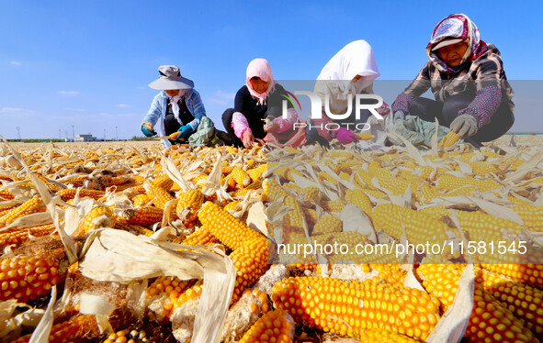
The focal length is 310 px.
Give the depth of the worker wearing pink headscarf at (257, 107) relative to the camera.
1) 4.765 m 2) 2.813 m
2) 2.813 m
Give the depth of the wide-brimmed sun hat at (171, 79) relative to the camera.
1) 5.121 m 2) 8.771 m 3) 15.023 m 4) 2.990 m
4) 2.990 m
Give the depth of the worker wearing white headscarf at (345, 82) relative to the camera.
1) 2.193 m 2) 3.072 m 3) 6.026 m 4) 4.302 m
1) 2.193 m
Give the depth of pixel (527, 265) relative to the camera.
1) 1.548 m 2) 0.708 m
2) 0.708 m
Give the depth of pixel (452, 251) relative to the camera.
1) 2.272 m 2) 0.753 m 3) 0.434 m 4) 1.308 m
2) 0.753 m
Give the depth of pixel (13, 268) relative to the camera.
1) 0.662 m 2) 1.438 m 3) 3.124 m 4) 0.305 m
1) 0.662 m
